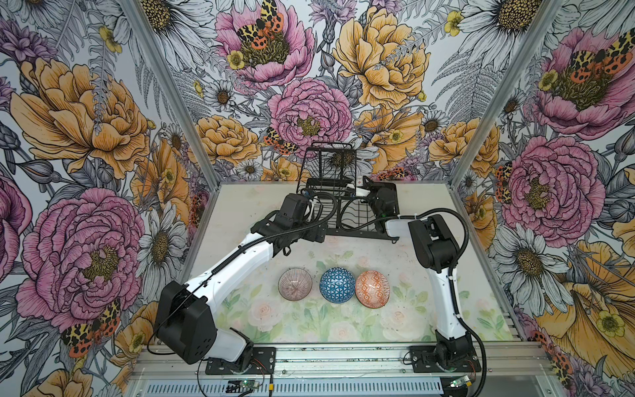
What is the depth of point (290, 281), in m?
0.894
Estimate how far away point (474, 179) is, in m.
1.128
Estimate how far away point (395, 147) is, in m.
1.125
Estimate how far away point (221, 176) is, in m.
1.253
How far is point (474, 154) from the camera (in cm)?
111.3
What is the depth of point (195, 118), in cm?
101.2
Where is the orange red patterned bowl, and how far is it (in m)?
(372, 289), 0.865 m
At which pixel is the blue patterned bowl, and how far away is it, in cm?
(337, 284), 87.4 cm
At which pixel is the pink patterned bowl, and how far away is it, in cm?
(295, 284), 89.6 cm
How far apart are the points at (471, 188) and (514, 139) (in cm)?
30.0
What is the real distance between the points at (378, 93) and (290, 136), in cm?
39.3
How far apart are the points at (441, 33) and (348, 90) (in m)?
0.334
